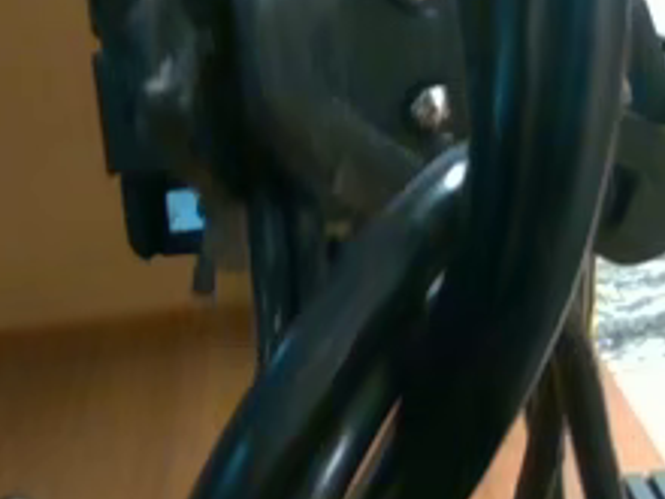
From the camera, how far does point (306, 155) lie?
0.437 feet

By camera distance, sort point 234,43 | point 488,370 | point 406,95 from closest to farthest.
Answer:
point 488,370 < point 234,43 < point 406,95

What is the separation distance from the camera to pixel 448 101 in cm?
17.8

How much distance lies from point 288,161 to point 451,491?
0.055 m

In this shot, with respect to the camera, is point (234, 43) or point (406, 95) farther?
point (406, 95)

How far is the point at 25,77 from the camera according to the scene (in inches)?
36.51

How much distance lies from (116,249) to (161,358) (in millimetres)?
130

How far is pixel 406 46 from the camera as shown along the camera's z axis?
0.558ft

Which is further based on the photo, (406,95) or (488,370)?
(406,95)

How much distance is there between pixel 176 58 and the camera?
4.75 inches

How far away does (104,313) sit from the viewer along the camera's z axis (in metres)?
1.040

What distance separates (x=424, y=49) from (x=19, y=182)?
0.865 meters

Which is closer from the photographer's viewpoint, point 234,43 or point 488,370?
point 488,370

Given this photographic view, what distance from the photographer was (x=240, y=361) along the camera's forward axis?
940 millimetres

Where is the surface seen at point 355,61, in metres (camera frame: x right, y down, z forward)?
(0.004, -0.031, 0.162)

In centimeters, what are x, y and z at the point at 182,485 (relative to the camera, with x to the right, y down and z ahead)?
(-11.8, 18.5, 77.8)

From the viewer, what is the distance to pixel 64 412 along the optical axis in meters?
0.885

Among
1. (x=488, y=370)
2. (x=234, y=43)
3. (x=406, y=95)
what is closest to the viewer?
(x=488, y=370)

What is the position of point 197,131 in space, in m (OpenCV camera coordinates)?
(-0.017, -0.015, 0.125)

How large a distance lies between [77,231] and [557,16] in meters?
0.961

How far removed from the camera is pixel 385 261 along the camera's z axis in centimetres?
8.9

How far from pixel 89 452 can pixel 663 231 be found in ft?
2.090
